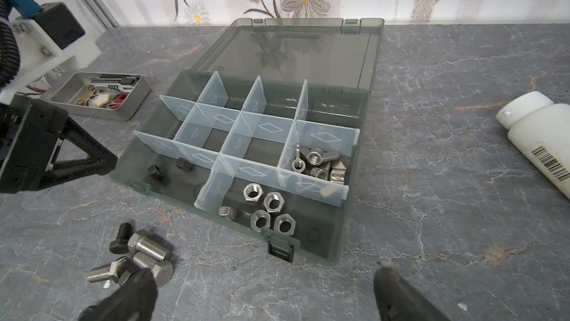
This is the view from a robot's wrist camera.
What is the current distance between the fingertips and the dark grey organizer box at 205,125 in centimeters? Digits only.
27.8
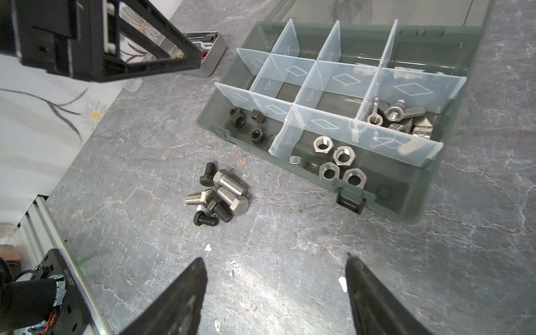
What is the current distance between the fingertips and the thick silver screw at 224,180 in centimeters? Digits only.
19.6
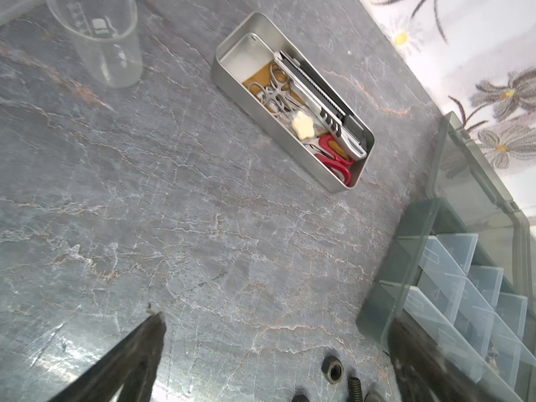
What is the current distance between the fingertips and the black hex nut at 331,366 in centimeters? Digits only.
19.8
